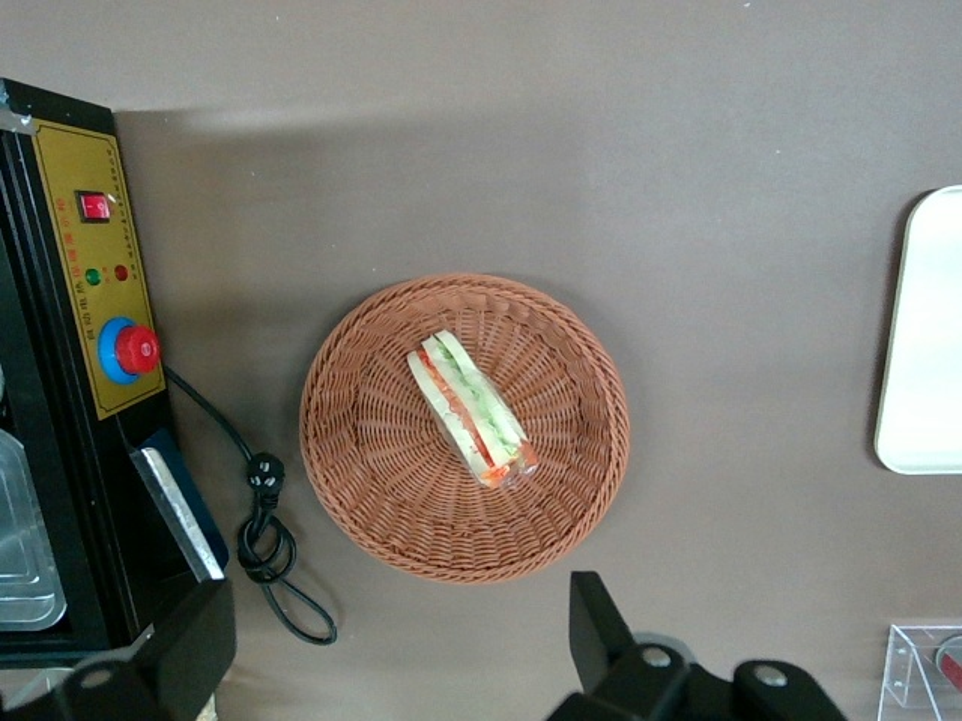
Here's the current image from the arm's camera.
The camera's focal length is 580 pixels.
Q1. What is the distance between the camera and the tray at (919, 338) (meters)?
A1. 0.529m

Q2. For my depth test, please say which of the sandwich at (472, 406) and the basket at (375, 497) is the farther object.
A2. The basket

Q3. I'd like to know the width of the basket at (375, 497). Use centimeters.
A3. 29.3cm

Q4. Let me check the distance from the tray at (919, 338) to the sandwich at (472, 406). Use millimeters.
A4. 414mm

